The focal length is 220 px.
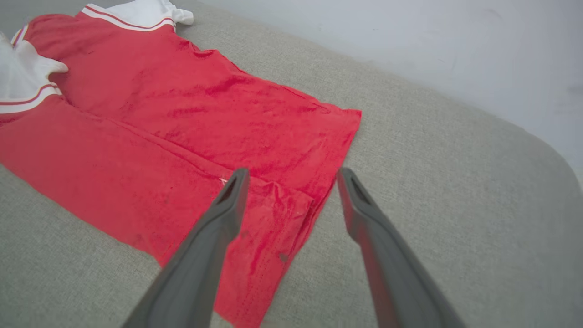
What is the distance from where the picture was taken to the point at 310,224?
0.656 feet

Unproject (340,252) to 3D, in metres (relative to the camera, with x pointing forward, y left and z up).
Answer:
(0.194, -0.044, -0.080)

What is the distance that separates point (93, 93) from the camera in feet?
0.822

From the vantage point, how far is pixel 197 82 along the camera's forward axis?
0.873ft

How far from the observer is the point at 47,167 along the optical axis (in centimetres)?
20.4

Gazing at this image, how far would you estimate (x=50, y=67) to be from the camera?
0.790ft

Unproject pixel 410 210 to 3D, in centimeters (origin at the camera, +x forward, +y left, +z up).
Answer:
(21.9, -11.9, -4.9)

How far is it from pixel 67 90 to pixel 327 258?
34.1cm

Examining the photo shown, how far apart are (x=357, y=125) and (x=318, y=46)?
0.189 m

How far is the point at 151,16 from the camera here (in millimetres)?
330

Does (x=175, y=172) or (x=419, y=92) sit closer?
(x=175, y=172)

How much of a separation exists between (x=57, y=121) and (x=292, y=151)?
0.244m

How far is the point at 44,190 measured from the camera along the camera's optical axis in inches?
7.73

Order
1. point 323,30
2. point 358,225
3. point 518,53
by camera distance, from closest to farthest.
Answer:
point 358,225 < point 518,53 < point 323,30

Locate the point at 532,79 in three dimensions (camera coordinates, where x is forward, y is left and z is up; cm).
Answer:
(37.5, -43.2, 14.4)

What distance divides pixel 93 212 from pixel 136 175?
0.150ft

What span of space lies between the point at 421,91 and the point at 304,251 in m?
0.286

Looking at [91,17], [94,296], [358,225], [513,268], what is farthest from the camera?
[91,17]

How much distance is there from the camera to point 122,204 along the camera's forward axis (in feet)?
0.633

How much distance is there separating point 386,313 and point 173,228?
0.178m

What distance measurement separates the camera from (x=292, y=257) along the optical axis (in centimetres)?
18.8

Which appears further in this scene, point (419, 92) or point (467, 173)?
point (419, 92)

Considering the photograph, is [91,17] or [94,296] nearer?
[94,296]
